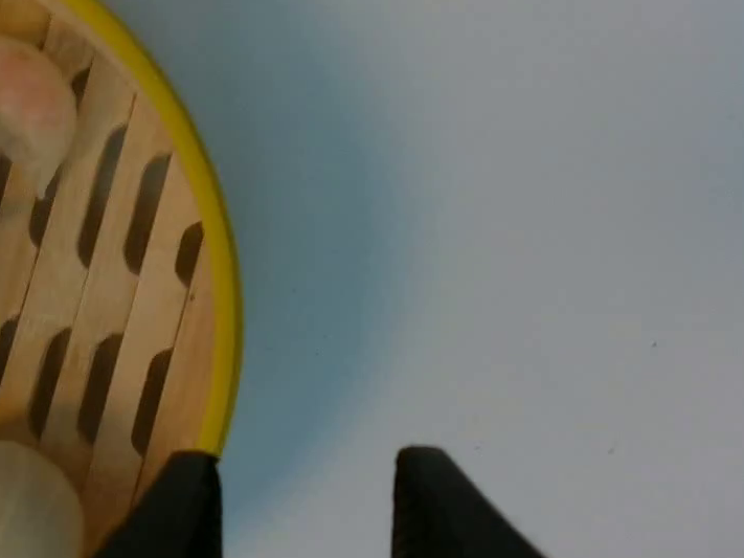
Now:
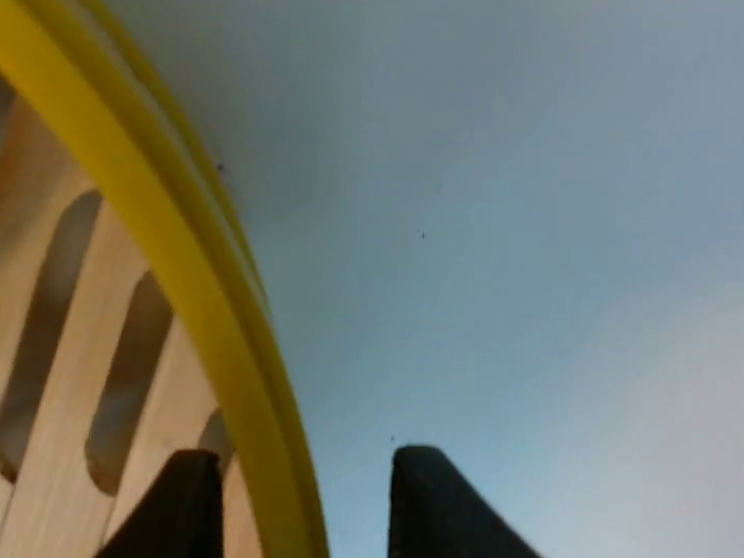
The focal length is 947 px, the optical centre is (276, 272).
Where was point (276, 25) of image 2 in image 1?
[207, 79]
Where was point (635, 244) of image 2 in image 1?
[406, 180]
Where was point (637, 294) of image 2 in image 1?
[413, 208]
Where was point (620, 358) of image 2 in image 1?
[410, 244]
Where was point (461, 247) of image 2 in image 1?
[313, 185]
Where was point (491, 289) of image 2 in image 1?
[332, 207]
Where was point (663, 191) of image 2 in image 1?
[415, 151]
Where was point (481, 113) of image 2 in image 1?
[313, 116]
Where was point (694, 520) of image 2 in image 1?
[474, 344]
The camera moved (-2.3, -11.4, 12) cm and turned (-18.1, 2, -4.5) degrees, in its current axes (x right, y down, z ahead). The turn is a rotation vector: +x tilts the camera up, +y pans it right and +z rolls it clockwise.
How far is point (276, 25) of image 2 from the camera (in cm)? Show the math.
Same point in image 1: (207, 79)
Lens distortion: small
With the camera's turn undone = (207, 79) rotated by (18.1, -2, 4.5) degrees = (193, -275)
Disparity in y = -275 - 25 = -300 px
Pixels from centre = -275 - 272 = -547 px
Depth = (focal length · move down - pixels from centre · move ahead) / disparity = (947 · (-11.4) - (-547) · 12) / (-300) = (-10795.8 - (-6564)) / (-300) = -4231.8 / (-300) = 14.1 cm
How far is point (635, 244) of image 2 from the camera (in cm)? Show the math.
Same point in image 1: (406, 180)
Lens distortion: small
With the camera's turn undone = (406, 180) rotated by (18.1, -2, 4.5) degrees = (402, -131)
Disparity in y = -131 - 244 = -375 px
Pixels from centre = -131 - 272 = -403 px
Depth = (focal length · move down - pixels from centre · move ahead) / disparity = (947 · (-11.4) - (-403) · 12) / (-375) = (-10795.8 - (-4836)) / (-375) = -5959.8 / (-375) = 15.9 cm
